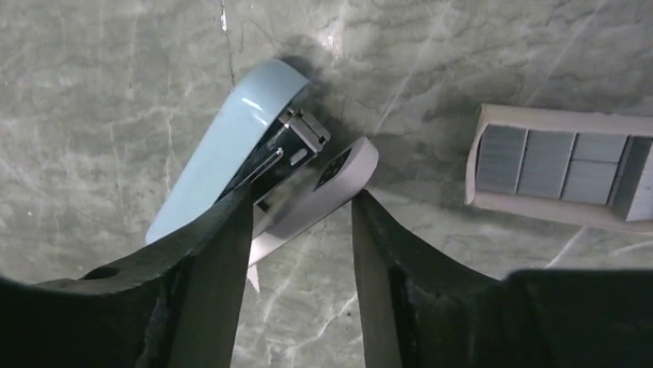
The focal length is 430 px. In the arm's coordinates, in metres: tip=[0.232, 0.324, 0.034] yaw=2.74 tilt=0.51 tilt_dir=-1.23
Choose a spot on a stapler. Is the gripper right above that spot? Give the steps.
Stapler: pixel (261, 137)
Where the gripper would land: (300, 193)
Offset right in the picture ≈ -0.010 m
Offset up in the picture ≈ 0.025 m
Picture right, in the arm's axes = (cos(yaw), sin(yaw)) = (cos(2.74), sin(2.74)) = (-0.920, 0.391)
Picture up, in the arm's axes = (-sin(yaw), cos(yaw)) = (-0.391, -0.920)
Move = offset right × picture right + offset up × picture up = -0.010 × (-0.920, 0.391) + 0.025 × (-0.391, -0.920) = (-0.001, -0.027) m
Target = tip + move = (0.232, 0.324) + (-0.001, -0.027) = (0.231, 0.297) m
Distance to move = √((-0.001)² + (-0.027)²) = 0.027 m
Lined up (within 0.02 m)? 0.027 ≥ 0.02, so no
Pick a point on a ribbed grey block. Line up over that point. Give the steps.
Ribbed grey block: pixel (596, 148)
Where the gripper would land: (300, 193)
Offset right in the picture ≈ 0.086 m
Offset up in the picture ≈ 0.027 m
Picture right, in the arm's axes = (cos(yaw), sin(yaw)) = (cos(2.74), sin(2.74)) = (-0.920, 0.391)
Picture up, in the arm's axes = (-sin(yaw), cos(yaw)) = (-0.391, -0.920)
Move = offset right × picture right + offset up × picture up = 0.086 × (-0.920, 0.391) + 0.027 × (-0.391, -0.920) = (-0.090, 0.009) m
Target = tip + move = (0.232, 0.324) + (-0.090, 0.009) = (0.142, 0.333) m
Distance to move = √((-0.090)² + 0.009²) = 0.090 m
Lined up already (within 0.02 m)? 0.090 ≥ 0.02, so no
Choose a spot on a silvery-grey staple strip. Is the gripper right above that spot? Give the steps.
Silvery-grey staple strip: pixel (500, 151)
Where the gripper would land: (300, 193)
Offset right in the picture ≈ 0.061 m
Offset up in the picture ≈ 0.022 m
Picture right, in the arm's axes = (cos(yaw), sin(yaw)) = (cos(2.74), sin(2.74)) = (-0.920, 0.391)
Picture up, in the arm's axes = (-sin(yaw), cos(yaw)) = (-0.391, -0.920)
Move = offset right × picture right + offset up × picture up = 0.061 × (-0.920, 0.391) + 0.022 × (-0.391, -0.920) = (-0.065, 0.004) m
Target = tip + move = (0.232, 0.324) + (-0.065, 0.004) = (0.167, 0.328) m
Distance to move = √((-0.065)² + 0.004²) = 0.065 m
Lined up (within 0.02 m)? 0.065 ≥ 0.02, so no
